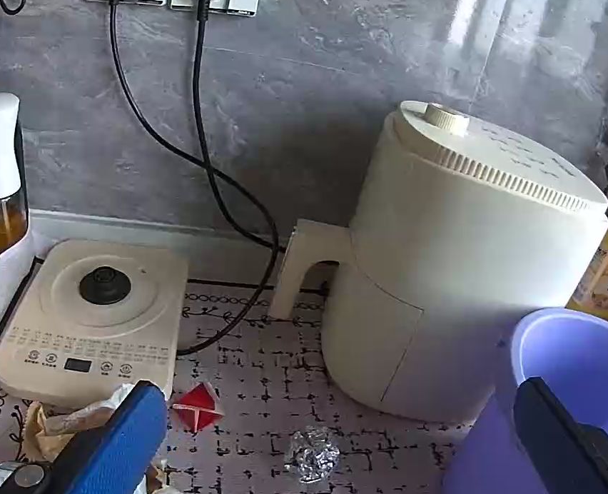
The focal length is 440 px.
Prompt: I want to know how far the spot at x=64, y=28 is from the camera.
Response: 36.6 cm

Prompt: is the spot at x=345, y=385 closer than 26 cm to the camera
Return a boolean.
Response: False

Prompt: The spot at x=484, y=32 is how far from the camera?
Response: 41.8 cm

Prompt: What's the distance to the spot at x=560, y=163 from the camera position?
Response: 36.4 cm

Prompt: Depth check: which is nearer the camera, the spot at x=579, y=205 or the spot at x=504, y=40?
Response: The spot at x=579, y=205

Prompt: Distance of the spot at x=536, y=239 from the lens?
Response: 28.1 cm

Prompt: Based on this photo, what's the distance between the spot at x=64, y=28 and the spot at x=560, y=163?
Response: 51.5 cm

